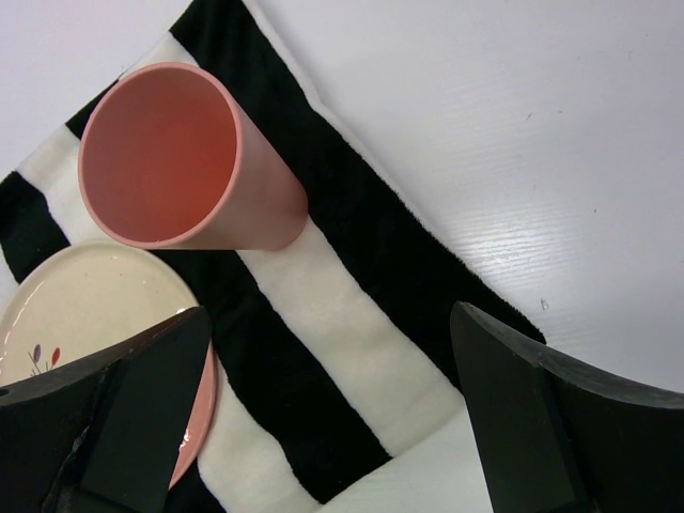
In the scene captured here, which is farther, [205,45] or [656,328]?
[205,45]

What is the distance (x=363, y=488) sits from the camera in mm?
278

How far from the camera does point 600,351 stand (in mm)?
253

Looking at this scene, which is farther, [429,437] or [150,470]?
[429,437]

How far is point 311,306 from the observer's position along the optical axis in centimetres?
29.4

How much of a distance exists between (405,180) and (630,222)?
0.142 m

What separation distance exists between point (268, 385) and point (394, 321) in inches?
3.89

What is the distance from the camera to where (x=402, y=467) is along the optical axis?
27.3cm

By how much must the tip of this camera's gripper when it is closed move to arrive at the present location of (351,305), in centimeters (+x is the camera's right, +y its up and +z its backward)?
(1.0, -1.2, -13.8)

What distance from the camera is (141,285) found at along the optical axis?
12.81 inches

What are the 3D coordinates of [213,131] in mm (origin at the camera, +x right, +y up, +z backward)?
(-73, 71, -235)

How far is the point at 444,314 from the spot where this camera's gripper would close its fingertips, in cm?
14.0

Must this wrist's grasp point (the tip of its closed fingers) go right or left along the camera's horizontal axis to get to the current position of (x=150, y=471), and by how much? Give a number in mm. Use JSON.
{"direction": "left", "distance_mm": 44}

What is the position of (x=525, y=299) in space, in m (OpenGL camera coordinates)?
(0.115, -0.025, -0.266)

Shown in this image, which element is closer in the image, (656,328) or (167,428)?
(167,428)

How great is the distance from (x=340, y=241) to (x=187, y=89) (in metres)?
0.135

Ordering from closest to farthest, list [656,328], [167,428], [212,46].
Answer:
[167,428], [656,328], [212,46]

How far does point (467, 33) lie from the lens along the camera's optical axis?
29.3 centimetres

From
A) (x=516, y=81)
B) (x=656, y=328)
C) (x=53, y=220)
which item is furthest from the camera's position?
(x=53, y=220)

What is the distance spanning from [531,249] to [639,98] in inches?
4.57

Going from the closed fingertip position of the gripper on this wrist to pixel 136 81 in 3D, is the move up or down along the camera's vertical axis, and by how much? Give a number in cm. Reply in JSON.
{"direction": "up", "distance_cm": 10.4}

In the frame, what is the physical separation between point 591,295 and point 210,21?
0.339 metres

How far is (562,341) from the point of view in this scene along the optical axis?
0.849 ft

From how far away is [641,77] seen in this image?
0.264 metres

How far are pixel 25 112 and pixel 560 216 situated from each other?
45.8 cm

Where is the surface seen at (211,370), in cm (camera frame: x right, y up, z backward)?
(-9.5, -7.9, -30.1)

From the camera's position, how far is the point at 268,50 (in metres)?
0.317
